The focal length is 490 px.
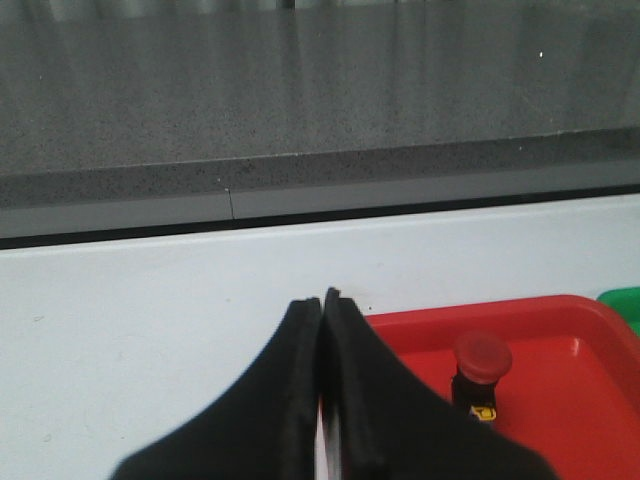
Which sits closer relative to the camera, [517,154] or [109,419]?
[109,419]

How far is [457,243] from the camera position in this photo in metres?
0.56

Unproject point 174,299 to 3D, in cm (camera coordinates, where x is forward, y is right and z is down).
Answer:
(49.9, -14.8, 8.3)

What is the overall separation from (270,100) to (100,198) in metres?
0.25

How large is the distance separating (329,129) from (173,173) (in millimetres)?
185

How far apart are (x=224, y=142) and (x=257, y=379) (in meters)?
0.51

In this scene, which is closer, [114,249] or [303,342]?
[303,342]

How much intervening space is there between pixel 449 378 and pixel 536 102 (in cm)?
38.1

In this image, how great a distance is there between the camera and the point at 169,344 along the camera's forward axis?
0.45m

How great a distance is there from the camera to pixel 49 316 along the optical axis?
0.48m

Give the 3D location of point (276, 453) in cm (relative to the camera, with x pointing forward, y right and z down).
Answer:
(6.1, -0.5, 2.9)

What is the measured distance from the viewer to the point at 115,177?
532mm

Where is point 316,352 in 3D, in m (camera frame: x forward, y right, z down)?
(0.100, -0.001, 0.027)

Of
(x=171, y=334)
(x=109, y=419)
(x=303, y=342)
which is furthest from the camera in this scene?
(x=171, y=334)

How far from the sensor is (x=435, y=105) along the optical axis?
62.3 cm

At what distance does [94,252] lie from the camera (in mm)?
563

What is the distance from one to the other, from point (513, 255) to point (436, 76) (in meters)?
0.30

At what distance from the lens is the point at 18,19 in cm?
103.1

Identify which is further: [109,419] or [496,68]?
[496,68]

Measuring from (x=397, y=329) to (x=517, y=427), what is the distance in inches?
4.50

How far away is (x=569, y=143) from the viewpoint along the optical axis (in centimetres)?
55.8

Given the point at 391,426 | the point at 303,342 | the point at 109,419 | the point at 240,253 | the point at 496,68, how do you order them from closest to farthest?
the point at 391,426 → the point at 303,342 → the point at 109,419 → the point at 240,253 → the point at 496,68

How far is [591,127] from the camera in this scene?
21.81 inches
